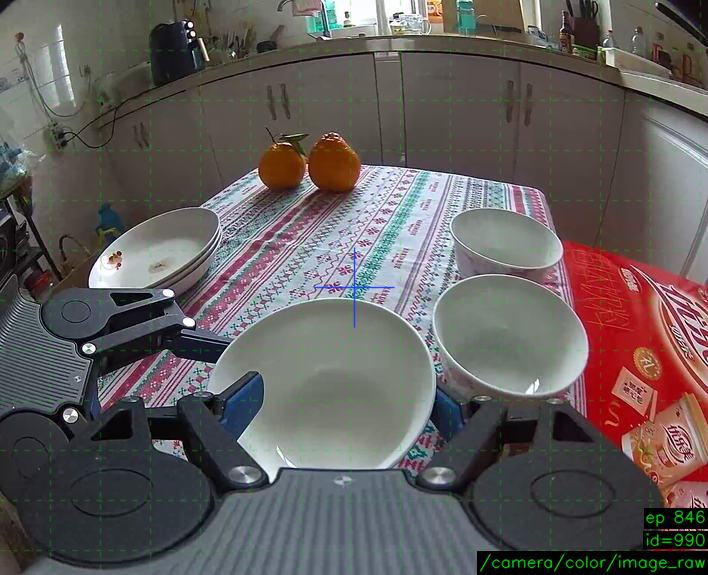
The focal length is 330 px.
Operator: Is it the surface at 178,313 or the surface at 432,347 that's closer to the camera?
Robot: surface at 178,313
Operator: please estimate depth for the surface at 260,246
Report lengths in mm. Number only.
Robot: 398
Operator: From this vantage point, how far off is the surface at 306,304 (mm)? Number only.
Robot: 176
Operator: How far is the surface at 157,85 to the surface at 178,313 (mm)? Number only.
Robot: 1574
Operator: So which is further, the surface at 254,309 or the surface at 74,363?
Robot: surface at 254,309
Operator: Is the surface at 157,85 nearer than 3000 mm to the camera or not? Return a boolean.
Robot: true
